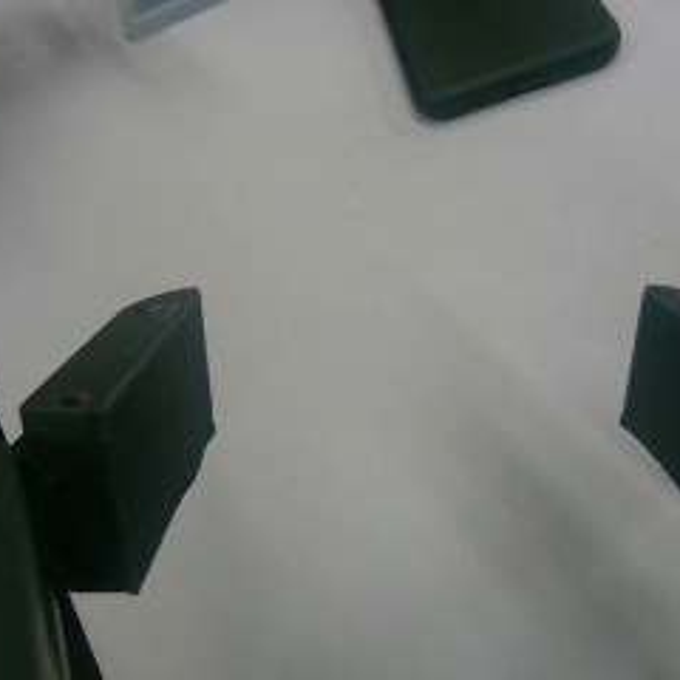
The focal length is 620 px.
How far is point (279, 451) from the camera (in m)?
0.174
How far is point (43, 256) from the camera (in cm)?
25.1
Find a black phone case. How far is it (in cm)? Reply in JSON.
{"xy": [488, 49], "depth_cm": 22.9}
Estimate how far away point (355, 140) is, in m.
0.237
